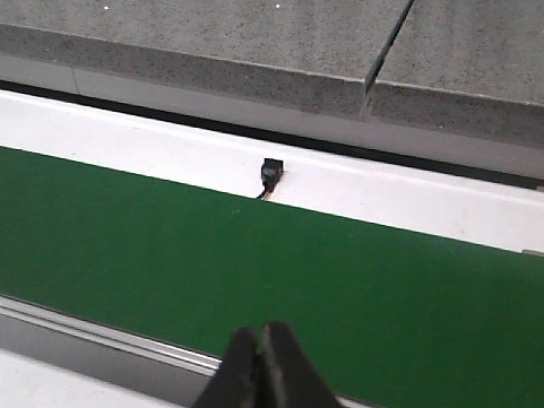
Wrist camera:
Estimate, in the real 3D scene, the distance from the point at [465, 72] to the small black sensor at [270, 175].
~20.8cm
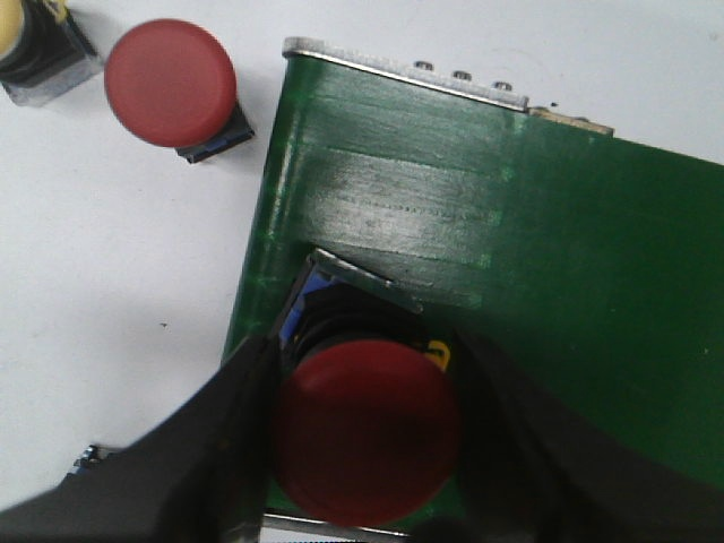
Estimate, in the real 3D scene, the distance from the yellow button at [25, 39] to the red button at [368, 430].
~17.0cm
